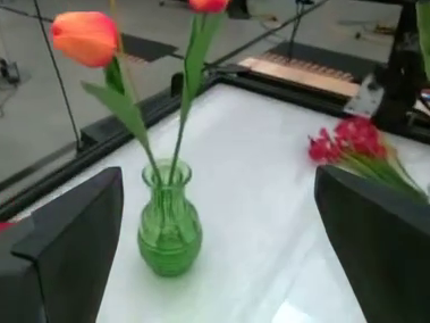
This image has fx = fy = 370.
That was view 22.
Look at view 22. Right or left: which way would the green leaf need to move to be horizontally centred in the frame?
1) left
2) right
2
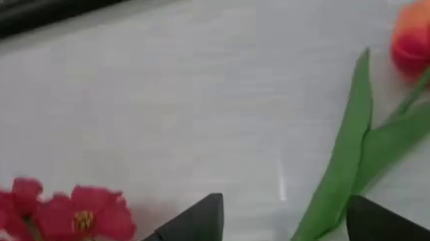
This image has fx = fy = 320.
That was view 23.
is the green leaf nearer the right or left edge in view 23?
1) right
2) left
1
